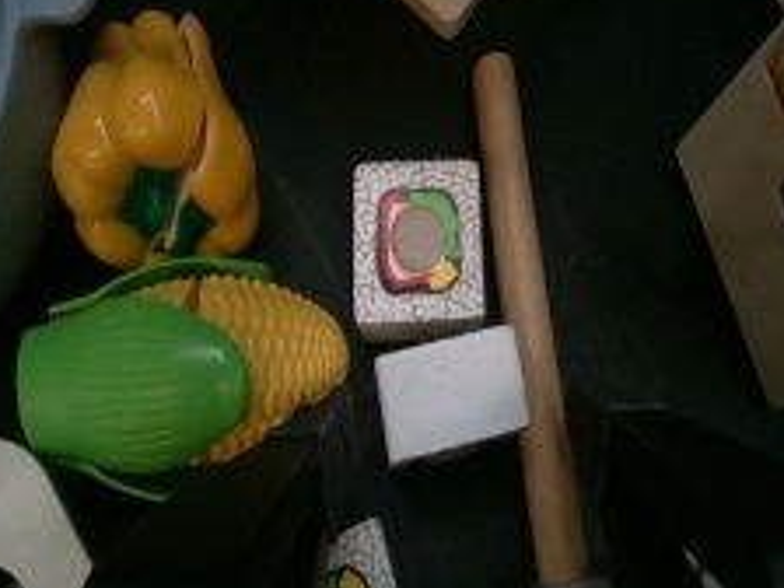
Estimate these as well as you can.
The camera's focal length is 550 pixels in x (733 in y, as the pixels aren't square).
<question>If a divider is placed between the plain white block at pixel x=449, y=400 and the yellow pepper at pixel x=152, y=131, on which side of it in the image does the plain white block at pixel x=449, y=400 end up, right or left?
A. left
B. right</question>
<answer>B</answer>
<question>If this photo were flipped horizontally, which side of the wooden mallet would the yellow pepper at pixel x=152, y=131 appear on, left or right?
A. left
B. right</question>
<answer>B</answer>
